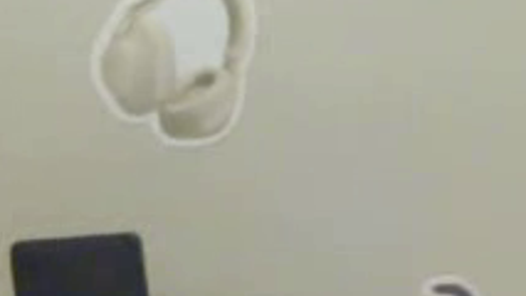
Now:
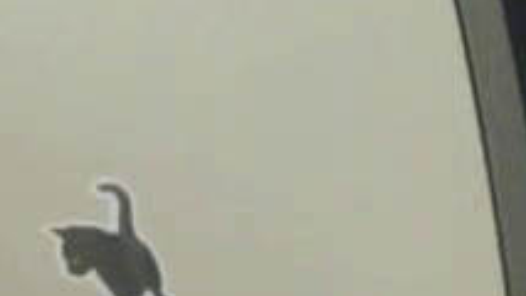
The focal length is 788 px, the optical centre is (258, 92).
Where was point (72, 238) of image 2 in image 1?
out of view
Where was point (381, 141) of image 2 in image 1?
out of view
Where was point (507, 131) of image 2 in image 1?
out of view
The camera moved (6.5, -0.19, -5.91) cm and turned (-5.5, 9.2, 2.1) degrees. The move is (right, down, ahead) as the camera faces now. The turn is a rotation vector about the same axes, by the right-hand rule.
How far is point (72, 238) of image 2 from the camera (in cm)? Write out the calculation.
In image 1: out of view, so can't triangulate
Depth ≈ 25.9 cm
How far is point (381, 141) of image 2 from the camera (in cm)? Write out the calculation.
In image 1: out of view, so can't triangulate
Depth ≈ 27.7 cm
